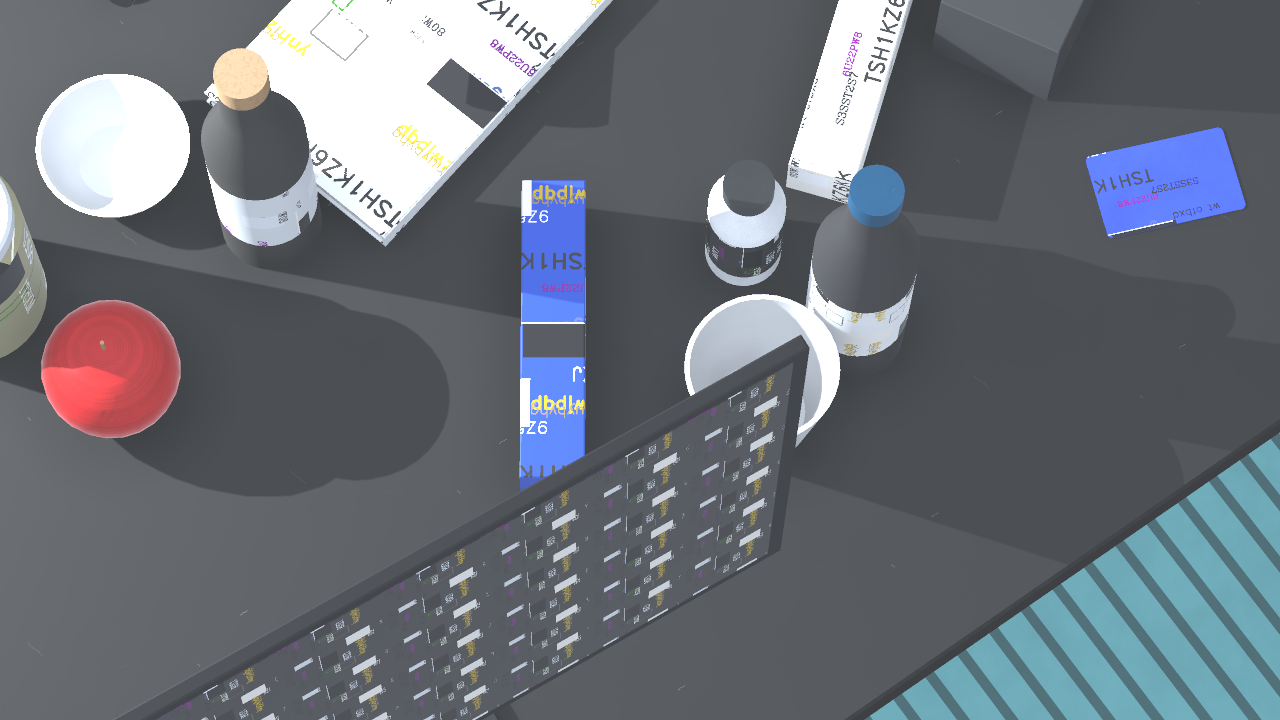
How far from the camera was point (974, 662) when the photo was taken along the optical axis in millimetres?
3337

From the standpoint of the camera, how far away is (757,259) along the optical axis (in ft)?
8.08

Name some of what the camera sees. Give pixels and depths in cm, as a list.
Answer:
- bottle (865, 272): 233.6 cm

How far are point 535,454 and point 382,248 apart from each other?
17.7 centimetres

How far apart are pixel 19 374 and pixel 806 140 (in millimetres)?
486

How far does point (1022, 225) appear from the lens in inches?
99.11

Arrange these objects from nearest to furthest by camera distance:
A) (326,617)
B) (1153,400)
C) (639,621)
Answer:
1. (326,617)
2. (639,621)
3. (1153,400)

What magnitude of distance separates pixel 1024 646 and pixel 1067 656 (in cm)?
3.5

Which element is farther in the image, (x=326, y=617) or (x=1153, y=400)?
(x=1153, y=400)

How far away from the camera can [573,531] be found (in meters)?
2.06

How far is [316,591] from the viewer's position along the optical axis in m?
2.44

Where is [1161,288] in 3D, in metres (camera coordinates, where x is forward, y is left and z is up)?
(2.505, -0.311, 0.043)

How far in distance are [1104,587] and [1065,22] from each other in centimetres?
96.5

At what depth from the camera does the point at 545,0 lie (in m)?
2.55

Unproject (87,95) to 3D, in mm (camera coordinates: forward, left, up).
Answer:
(2516, 331, 159)

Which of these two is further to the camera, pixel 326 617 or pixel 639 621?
pixel 639 621

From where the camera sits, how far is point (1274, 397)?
2.48 metres

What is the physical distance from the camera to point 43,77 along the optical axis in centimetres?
254.3
